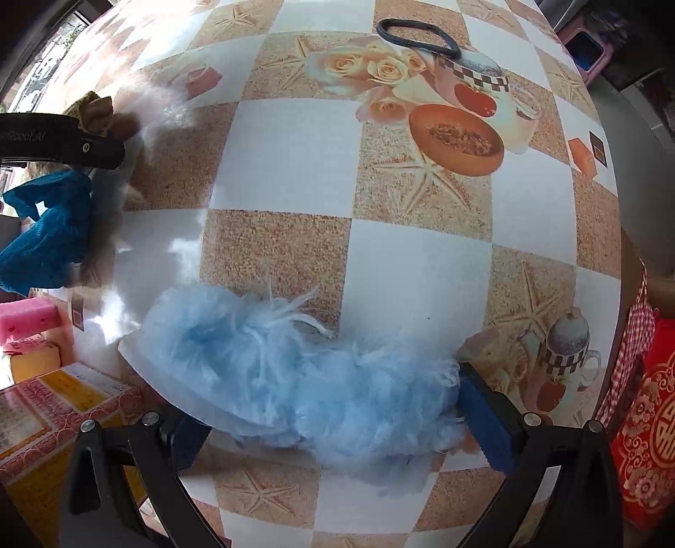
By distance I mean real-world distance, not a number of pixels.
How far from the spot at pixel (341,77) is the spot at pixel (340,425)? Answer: 15.9 cm.
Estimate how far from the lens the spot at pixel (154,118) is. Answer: 10.4 cm.
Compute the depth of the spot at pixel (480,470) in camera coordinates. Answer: 11.1 cm.
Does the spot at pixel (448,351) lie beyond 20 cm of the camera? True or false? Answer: False.
